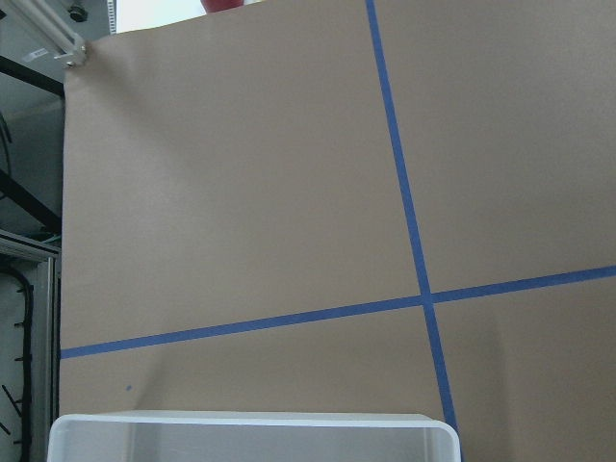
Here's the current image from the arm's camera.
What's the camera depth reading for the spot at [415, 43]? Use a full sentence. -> Seen from the camera, the spot at [415, 43] lies at a depth of 50.8 centimeters.
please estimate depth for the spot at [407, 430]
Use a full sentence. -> From the lens, the spot at [407, 430] is about 41.1 centimeters away.
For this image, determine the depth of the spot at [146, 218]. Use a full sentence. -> The range from the camera to the spot at [146, 218] is 51.2 centimeters.
